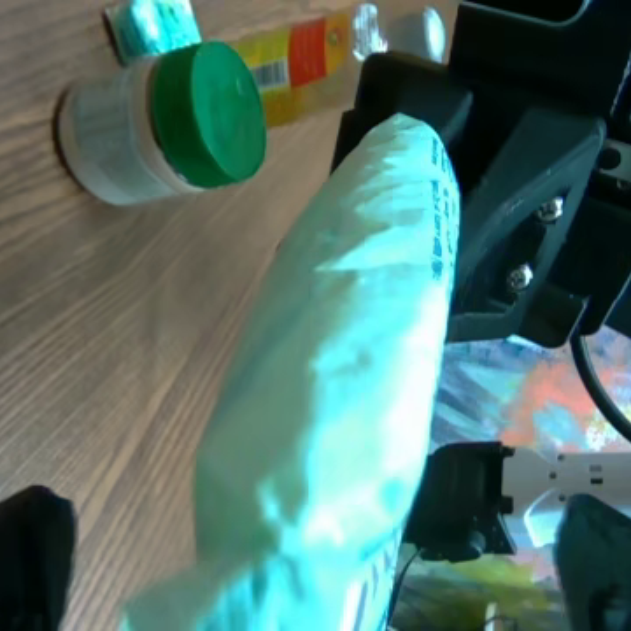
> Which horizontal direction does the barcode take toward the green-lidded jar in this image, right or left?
left
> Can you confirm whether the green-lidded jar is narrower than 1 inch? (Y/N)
N
